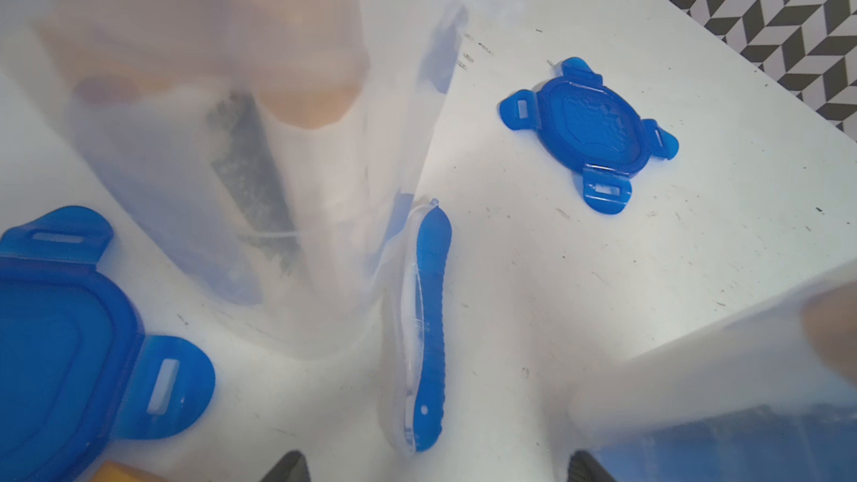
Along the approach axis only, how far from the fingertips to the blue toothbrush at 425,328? 0.068 meters.
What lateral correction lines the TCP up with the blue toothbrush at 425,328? Right 0.002 meters.
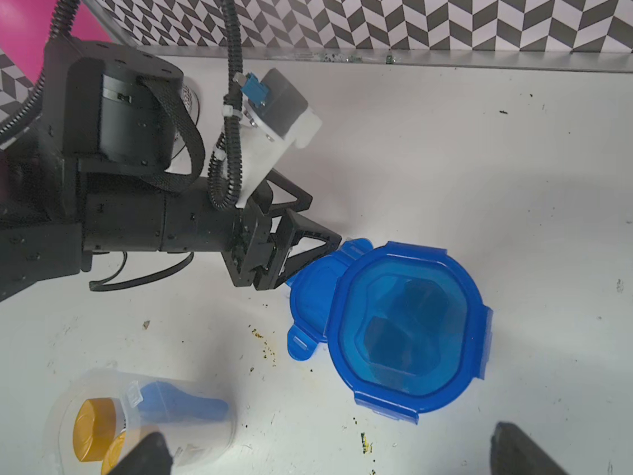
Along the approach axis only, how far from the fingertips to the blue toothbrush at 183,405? 0.154 meters.
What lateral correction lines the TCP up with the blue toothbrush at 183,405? Left 0.105 meters.
